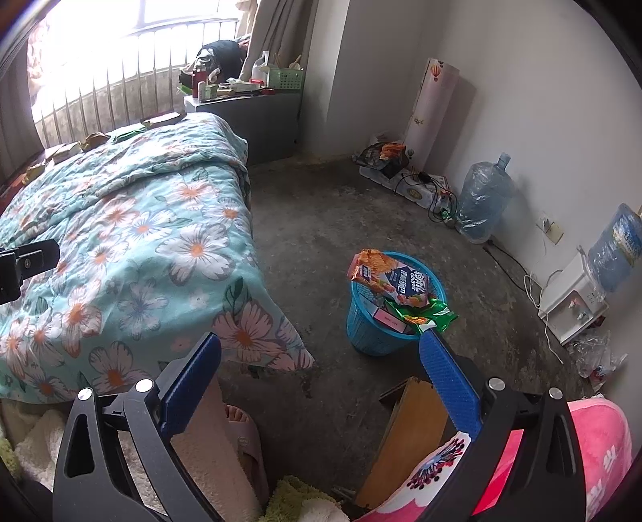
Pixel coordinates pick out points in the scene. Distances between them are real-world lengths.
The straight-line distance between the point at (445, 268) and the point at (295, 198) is 752 millimetres.
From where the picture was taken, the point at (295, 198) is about 1136 millimetres away.
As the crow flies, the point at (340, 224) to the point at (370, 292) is 543 millimetres.
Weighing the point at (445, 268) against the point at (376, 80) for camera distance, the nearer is the point at (445, 268).
